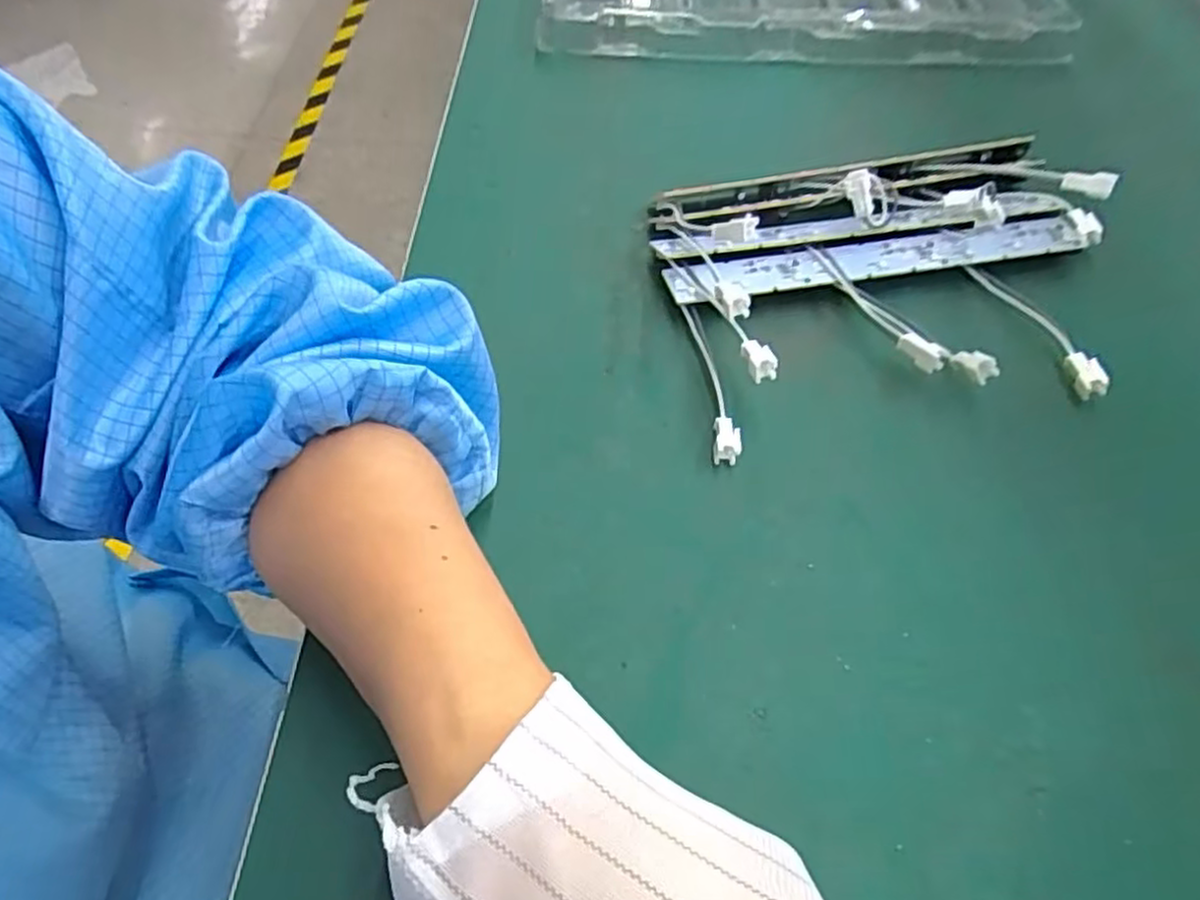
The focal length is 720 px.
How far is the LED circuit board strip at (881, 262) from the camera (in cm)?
32.9
